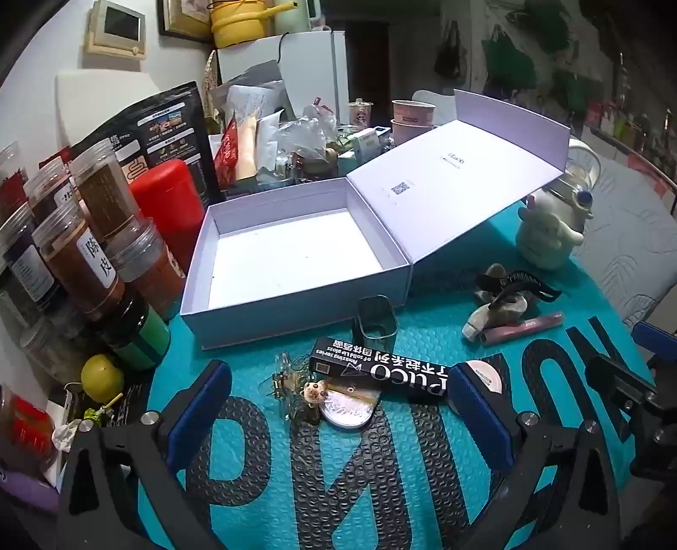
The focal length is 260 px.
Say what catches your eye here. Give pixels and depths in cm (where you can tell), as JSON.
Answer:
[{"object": "small dark cup", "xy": [374, 318], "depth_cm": 22.3}, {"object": "teal mat", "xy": [347, 488], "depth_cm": 14.7}, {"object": "lemon", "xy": [102, 377]}, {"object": "open white box", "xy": [295, 258], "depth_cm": 34.0}, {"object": "red canister", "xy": [168, 207], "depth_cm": 27.5}, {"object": "black PUCO carton", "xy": [381, 369], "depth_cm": 19.1}]

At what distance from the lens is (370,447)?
171mm

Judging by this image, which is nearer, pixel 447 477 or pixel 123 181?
pixel 447 477

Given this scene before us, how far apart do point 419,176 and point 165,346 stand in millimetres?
364

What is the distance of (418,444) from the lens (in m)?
0.17

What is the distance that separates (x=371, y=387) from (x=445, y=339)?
0.311ft

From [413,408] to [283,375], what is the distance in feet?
0.37

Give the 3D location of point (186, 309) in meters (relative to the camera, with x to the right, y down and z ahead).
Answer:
(-0.146, 0.032, 0.220)

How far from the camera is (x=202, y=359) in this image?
0.773ft

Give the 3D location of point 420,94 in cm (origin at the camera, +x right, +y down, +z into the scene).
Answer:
(30.4, -67.3, 76.7)

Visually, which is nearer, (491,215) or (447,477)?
(447,477)

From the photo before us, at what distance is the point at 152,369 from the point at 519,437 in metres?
0.32

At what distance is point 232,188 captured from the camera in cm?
43.7

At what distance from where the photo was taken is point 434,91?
205.7 cm

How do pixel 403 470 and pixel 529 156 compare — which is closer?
pixel 403 470

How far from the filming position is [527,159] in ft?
0.77

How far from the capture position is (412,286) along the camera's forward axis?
0.972ft

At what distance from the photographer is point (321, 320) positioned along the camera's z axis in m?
0.26
